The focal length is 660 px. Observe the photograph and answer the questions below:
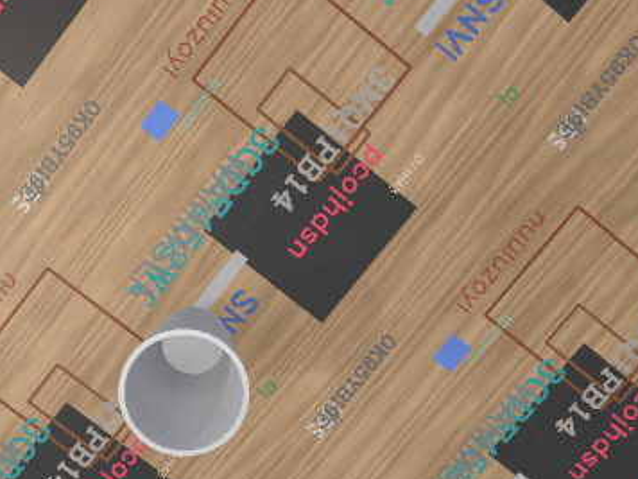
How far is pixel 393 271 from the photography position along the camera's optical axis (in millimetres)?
435

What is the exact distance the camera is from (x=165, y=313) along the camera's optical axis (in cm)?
41.7

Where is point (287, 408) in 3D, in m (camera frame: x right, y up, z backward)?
(-0.022, -0.111, -0.435)

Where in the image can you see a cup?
(185,386)

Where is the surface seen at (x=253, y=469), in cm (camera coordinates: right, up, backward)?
(-4.5, -15.2, -43.6)

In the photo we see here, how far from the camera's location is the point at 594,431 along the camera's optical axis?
46.6 centimetres

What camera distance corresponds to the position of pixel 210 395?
0.383 meters

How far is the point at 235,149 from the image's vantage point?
0.412 meters

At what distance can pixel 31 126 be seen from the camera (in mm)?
392

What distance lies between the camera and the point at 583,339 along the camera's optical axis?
458mm

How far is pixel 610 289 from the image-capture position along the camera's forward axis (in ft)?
1.497
